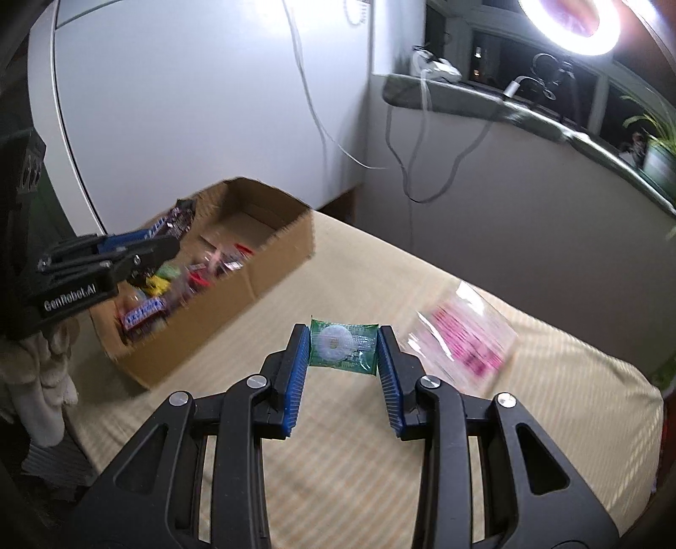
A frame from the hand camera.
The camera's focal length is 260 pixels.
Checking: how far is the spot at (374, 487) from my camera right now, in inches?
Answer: 5.5 inches
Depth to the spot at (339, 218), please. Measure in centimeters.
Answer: 79.8 centimeters
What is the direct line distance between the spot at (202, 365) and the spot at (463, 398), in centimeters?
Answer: 22.2 centimeters
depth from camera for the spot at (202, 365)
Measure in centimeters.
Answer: 20.7 centimeters
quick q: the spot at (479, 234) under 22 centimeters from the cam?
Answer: Nope
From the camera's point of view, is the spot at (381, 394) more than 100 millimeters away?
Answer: Yep
